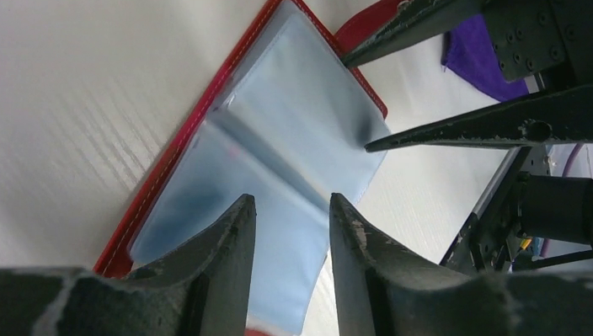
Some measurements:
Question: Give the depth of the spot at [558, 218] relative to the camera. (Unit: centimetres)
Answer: 33.0 centimetres

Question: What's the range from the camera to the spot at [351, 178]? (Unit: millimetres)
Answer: 190 millimetres

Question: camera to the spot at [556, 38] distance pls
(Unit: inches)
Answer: 5.7 inches

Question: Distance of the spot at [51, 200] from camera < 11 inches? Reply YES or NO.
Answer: YES

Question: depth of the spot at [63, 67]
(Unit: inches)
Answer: 4.8 inches

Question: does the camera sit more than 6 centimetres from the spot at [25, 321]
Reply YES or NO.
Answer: NO

